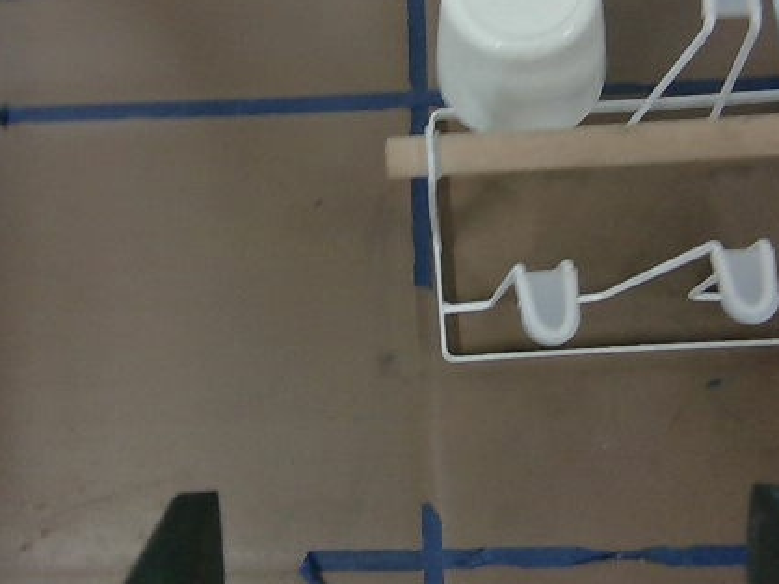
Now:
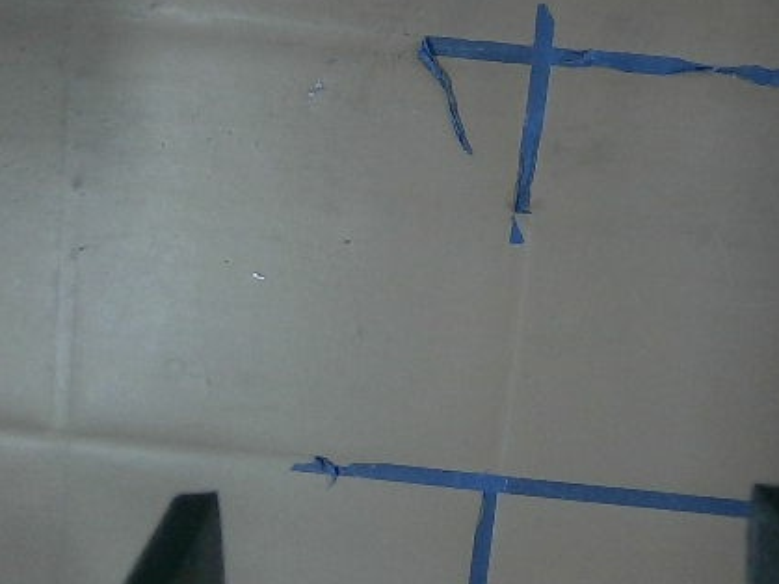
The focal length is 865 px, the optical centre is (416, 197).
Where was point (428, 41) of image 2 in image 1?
[311, 557]
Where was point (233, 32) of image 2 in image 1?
[107, 569]
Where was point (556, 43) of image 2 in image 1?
[447, 544]
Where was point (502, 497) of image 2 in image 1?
out of view
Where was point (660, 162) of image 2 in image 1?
out of view
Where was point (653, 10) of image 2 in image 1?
[542, 498]
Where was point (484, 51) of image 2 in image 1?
[371, 561]
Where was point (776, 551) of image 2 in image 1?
on the gripper
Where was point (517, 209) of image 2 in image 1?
out of view
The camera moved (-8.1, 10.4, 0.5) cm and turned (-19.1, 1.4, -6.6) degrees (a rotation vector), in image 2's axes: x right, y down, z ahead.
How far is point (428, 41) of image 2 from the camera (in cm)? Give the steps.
In image 1: (311, 557)
Lens distortion: small
Without the rotation = (311, 557) rotated by (19.1, -1.4, 6.6) degrees = (276, 237)
Parallax in y = 237 - 41 = 196 px
Pixels from centre = 237 - 197 = 40 px
Depth = (focal length * move down - pixels from centre * move ahead) / parallax = (865 * 10.4 - 40 * 0.5) / 196 = (8996 - 20) / 196 = 8976 / 196 = 45.8 cm
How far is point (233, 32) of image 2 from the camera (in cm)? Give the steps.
In image 1: (107, 569)
Lens distortion: small
Without the rotation = (107, 569) rotated by (19.1, -1.4, 6.6) degrees = (84, 227)
Parallax in y = 227 - 32 = 195 px
Pixels from centre = 227 - 197 = 30 px
Depth = (focal length * move down - pixels from centre * move ahead) / parallax = (865 * 10.4 - 30 * 0.5) / 195 = (8996 - 15) / 195 = 8981 / 195 = 46.1 cm
